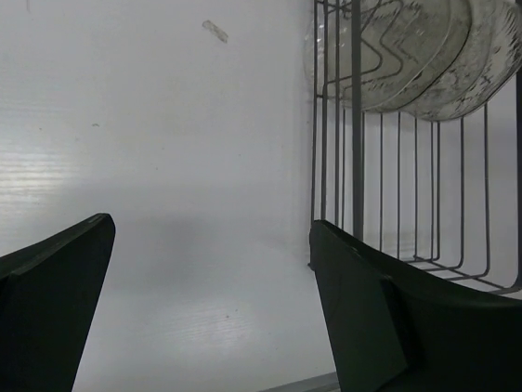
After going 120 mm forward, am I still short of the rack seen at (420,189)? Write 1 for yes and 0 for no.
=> 1
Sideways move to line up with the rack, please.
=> 268 mm to the right to line up with the rack.
